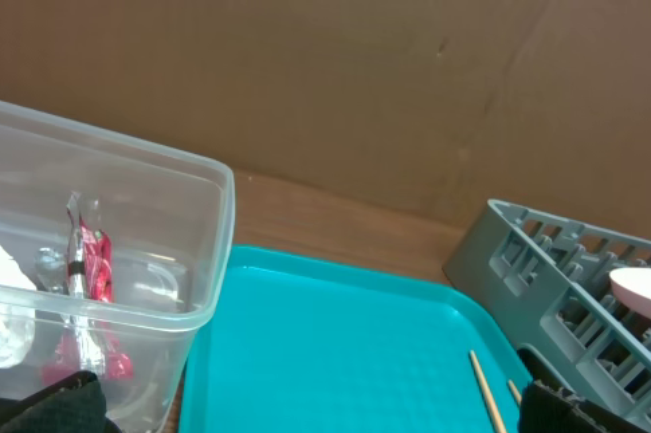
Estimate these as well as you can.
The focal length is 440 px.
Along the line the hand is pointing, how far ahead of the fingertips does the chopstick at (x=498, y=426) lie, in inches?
6.7

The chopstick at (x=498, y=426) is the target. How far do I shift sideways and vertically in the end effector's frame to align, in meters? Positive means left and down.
[-0.145, 0.207]

